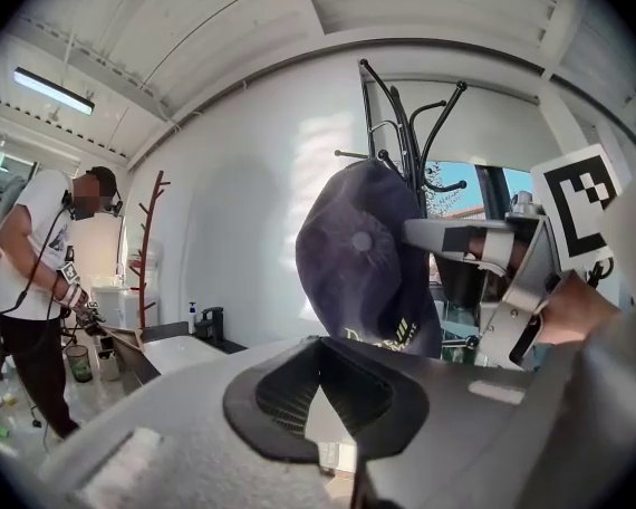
How far does the camera sit from the spot at (412, 151)? Round it.
33 cm
is the spot at (162, 223) further away than 300 cm from cam
no
Please determine how far apart the spot at (162, 223) and the spot at (444, 136) are. Round it.
208 cm
Of the spot at (173, 224) and the spot at (374, 104), which has the smaller depth?
the spot at (374, 104)
